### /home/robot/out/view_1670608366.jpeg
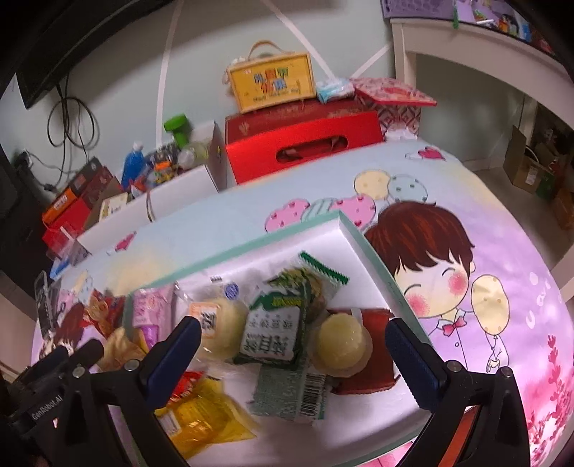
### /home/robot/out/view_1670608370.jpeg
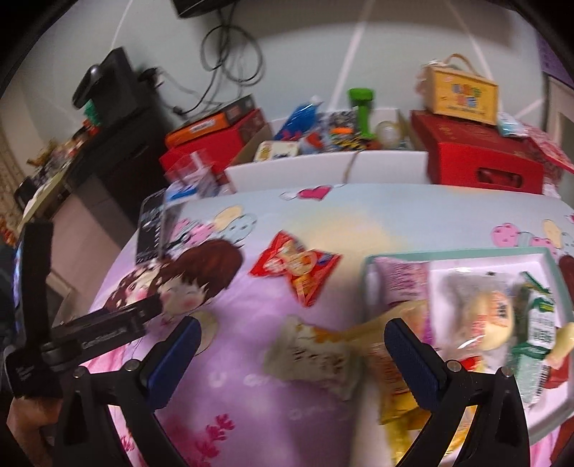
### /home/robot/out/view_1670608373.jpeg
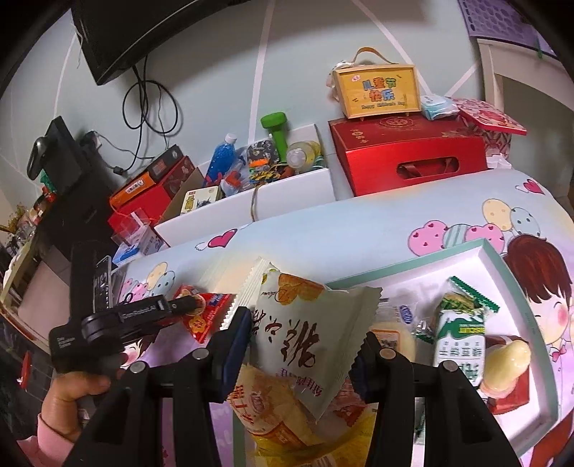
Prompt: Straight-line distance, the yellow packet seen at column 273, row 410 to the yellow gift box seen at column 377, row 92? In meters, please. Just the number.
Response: 0.594

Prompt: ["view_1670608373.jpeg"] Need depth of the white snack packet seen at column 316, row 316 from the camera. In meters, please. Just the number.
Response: 0.091

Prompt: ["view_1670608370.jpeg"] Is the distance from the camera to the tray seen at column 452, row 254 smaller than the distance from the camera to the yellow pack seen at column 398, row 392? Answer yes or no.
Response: no

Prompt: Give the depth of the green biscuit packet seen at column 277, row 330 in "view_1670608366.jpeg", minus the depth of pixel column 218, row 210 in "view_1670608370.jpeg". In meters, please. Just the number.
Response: -0.253

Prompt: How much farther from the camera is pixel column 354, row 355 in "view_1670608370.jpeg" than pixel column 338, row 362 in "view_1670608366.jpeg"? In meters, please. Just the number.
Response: 0.050

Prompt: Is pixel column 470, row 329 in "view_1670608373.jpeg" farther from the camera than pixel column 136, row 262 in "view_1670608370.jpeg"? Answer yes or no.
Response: no

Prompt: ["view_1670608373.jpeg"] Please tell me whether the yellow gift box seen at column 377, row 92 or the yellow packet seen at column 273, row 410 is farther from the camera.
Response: yellow gift box

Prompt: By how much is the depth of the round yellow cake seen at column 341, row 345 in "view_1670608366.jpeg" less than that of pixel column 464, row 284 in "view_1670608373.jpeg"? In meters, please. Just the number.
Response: 0.047

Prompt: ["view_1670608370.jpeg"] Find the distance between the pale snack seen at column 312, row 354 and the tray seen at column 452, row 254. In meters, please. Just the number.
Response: 0.184

